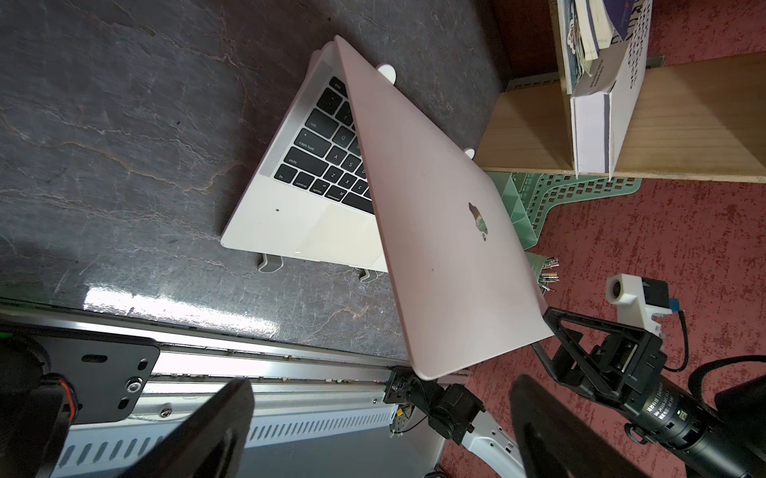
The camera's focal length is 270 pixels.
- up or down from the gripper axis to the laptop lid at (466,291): down
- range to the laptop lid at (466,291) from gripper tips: 105 millimeters
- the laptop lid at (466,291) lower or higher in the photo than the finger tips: higher
